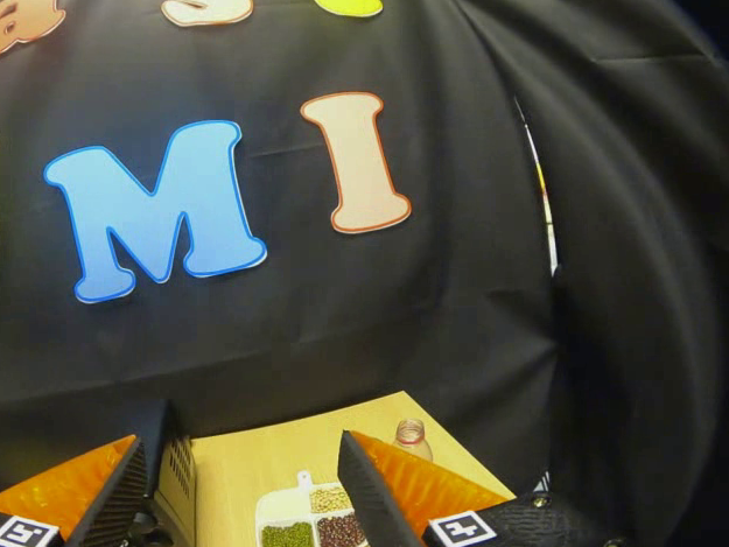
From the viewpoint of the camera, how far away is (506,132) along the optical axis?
740mm

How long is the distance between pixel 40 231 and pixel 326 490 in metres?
0.663

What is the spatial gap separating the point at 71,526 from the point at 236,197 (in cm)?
58.8

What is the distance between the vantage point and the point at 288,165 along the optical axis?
61.0cm

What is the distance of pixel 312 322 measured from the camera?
2.190ft

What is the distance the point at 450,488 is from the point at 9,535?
4.83 inches

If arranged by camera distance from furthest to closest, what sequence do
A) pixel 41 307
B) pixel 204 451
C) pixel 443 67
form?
pixel 443 67
pixel 204 451
pixel 41 307

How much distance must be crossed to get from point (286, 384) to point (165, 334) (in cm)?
25.0

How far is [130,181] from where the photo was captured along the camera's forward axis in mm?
500

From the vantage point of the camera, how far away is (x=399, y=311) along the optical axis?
2.424ft

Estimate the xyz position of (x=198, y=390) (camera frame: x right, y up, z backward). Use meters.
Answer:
(-0.288, -0.243, -0.601)

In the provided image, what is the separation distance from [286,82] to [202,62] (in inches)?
6.13

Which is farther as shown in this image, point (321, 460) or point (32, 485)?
point (321, 460)

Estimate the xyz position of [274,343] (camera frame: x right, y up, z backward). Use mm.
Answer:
(-156, -142, -645)

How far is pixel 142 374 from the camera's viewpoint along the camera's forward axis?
21.80 inches

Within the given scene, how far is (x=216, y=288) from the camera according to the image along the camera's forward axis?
58.8 centimetres

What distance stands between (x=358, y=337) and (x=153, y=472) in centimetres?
46.5

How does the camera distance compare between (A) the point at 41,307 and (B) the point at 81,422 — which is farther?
(A) the point at 41,307

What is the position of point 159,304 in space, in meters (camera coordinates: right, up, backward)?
(-0.336, -0.060, -0.552)

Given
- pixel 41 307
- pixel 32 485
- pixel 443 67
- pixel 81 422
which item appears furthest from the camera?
pixel 443 67

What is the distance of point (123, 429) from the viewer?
377 millimetres

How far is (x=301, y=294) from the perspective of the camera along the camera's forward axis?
65.1cm
